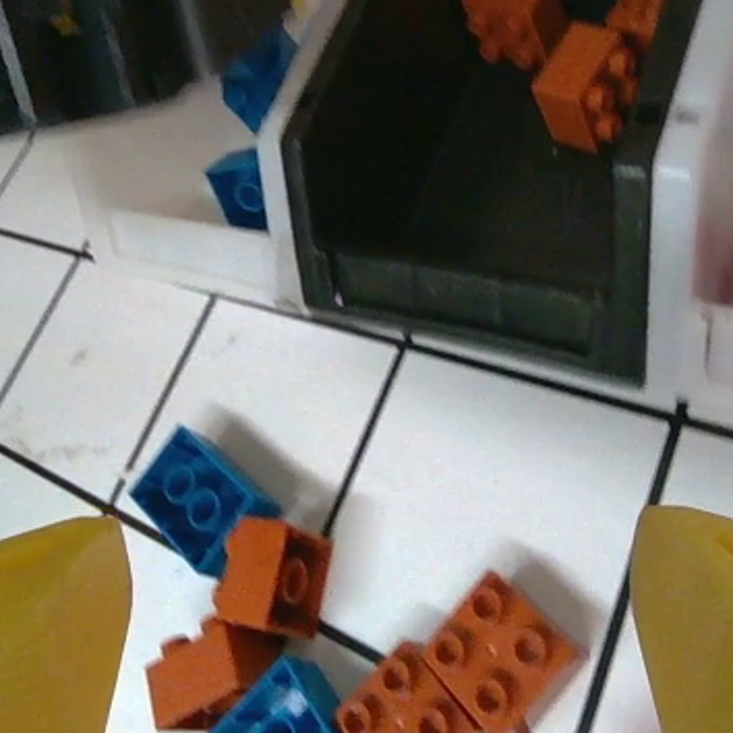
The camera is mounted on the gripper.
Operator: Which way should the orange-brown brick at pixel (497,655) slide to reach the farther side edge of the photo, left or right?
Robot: left
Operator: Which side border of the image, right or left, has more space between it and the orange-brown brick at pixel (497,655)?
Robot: left
